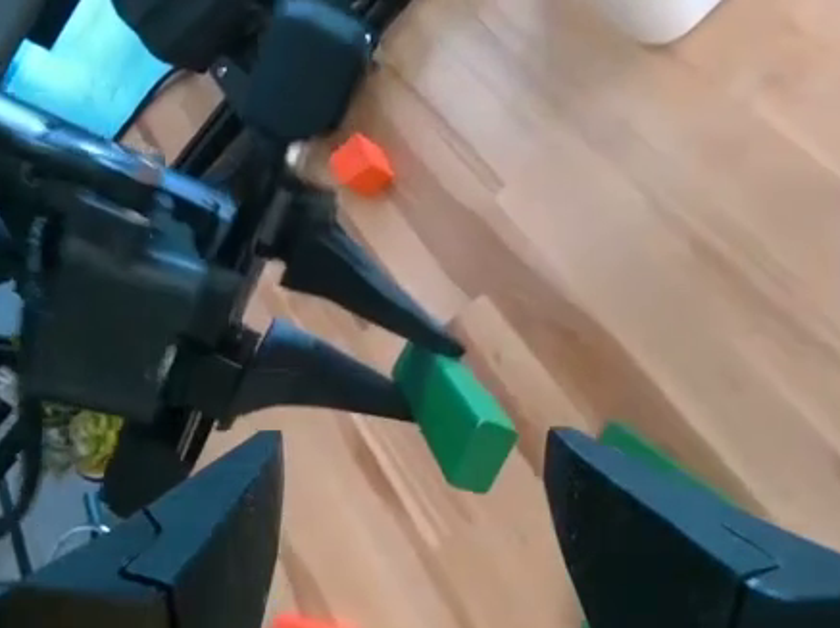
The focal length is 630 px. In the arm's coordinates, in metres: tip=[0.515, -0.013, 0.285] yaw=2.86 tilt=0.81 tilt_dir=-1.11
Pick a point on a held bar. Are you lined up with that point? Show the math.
Held bar: at (460, 421)
Spot straight below the gripper: (685, 470)
Error right in the image: about -0.024 m
Error up in the image: about 0.012 m
Image right, in the arm's axes = (cos(yaw), sin(yaw)) = (cos(2.86), sin(2.86)) = (-0.961, 0.278)
Image up, in the arm's axes = (-sin(yaw), cos(yaw)) = (-0.278, -0.961)
Move = error right * image right + error up * image up = -0.024 * (-0.961, 0.278) + 0.012 * (-0.278, -0.961) = (0.020, -0.018) m
Target = tip + move = (0.515, -0.013) + (0.020, -0.018) = (0.535, -0.031) m
Distance to move = sqrt(0.020^2 + (-0.018)^2) = 0.027 m
Lined up (within 0.02 m)? 0.027 >= 0.02, so no
